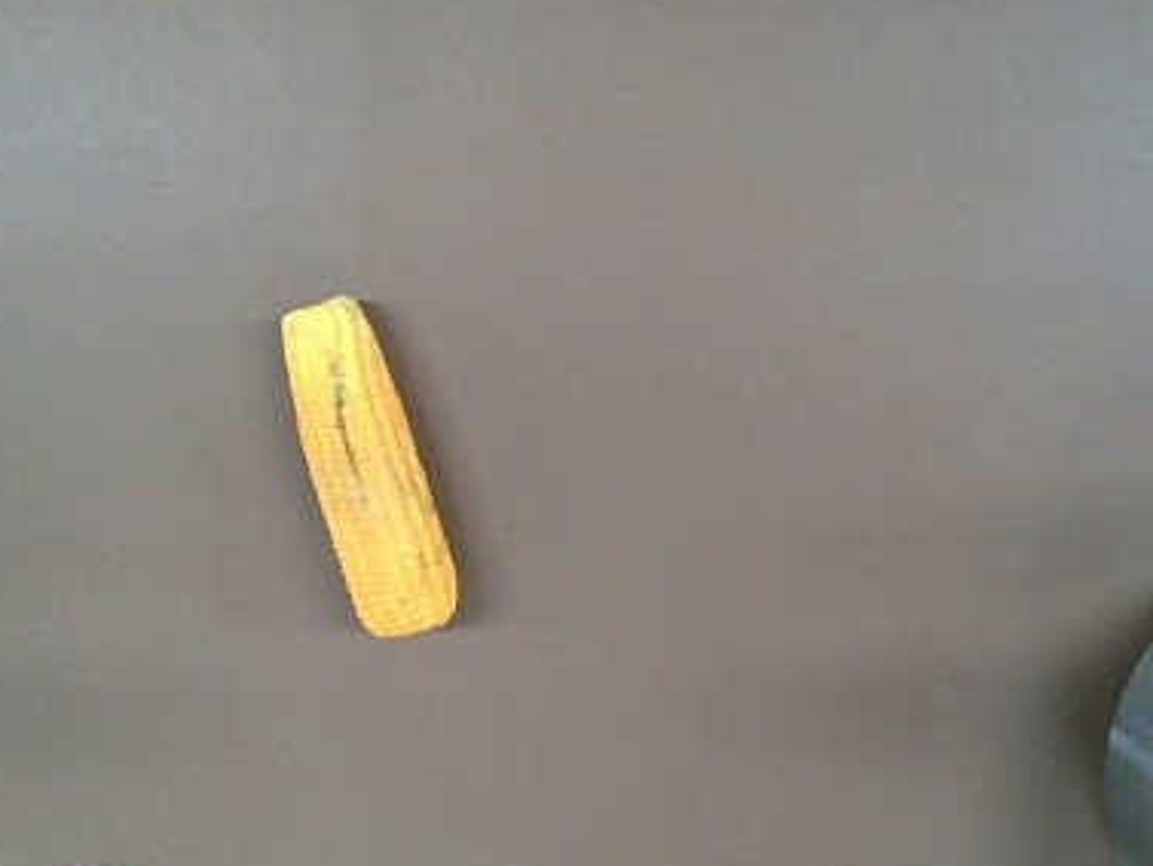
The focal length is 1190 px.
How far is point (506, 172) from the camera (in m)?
0.536
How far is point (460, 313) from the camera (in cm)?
54.8
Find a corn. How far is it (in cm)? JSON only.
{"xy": [365, 469], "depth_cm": 51.4}
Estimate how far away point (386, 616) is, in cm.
52.7
